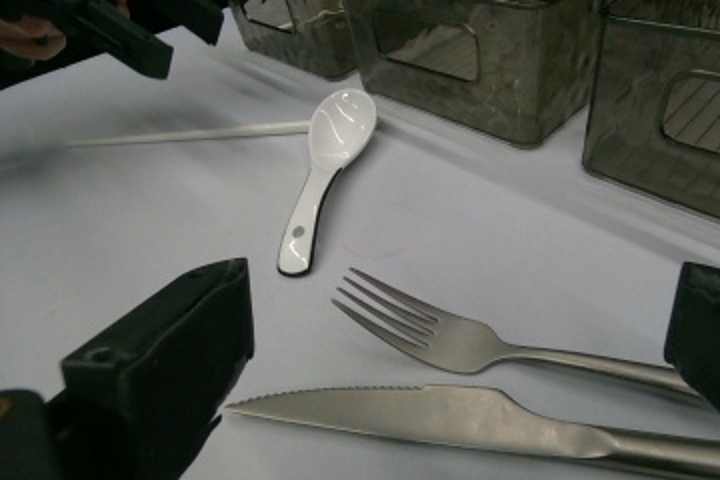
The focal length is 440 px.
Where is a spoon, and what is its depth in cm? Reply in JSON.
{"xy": [341, 127], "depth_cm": 26.2}
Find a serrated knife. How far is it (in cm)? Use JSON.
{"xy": [469, 417], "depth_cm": 14.3}
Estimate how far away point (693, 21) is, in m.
0.258
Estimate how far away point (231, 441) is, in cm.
15.1
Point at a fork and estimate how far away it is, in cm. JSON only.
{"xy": [445, 339], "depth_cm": 16.4}
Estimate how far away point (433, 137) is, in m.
0.262
